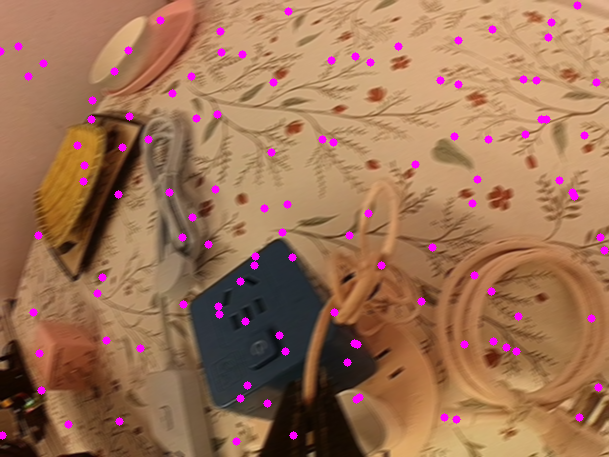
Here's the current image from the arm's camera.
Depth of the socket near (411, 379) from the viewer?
5.3 inches

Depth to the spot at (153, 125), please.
12.8 inches

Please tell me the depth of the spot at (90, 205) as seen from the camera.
14.2 inches

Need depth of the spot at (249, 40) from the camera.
13.3 inches

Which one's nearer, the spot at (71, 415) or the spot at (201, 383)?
The spot at (201, 383)

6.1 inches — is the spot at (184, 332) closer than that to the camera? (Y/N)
N

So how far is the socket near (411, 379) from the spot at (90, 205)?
16.3 inches

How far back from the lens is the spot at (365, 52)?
10.3 inches

